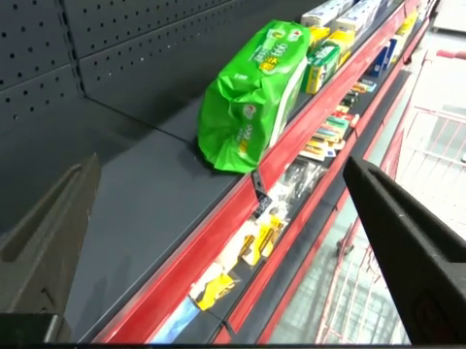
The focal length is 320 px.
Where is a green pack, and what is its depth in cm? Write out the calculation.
Pixel: (254, 92)
Edge pixels: (214, 79), (279, 105)
Apparent size = sqrt((279 - 214)**2 + (105 - 79)**2) = 70 px
Actual size ~ 6.9 cm
Depth = focal length * actual size / apparent size = 320 * 6.9 / 70 = 31.5 cm
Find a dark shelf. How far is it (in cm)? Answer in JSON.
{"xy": [142, 184], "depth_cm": 36.0}
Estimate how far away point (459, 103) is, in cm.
223.7
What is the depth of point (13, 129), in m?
0.467
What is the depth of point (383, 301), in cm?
122.3
